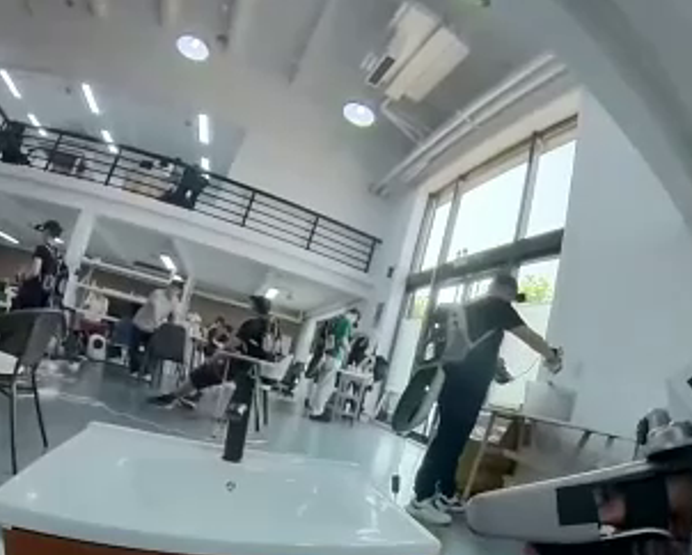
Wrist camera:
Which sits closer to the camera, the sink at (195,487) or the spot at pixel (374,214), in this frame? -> sink at (195,487)
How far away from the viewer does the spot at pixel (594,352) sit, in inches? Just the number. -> 81.7
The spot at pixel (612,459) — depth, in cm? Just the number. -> 140.8
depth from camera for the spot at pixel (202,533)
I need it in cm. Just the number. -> 32.7
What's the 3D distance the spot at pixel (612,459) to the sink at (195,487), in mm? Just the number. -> 2095
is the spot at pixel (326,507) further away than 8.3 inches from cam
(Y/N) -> Y
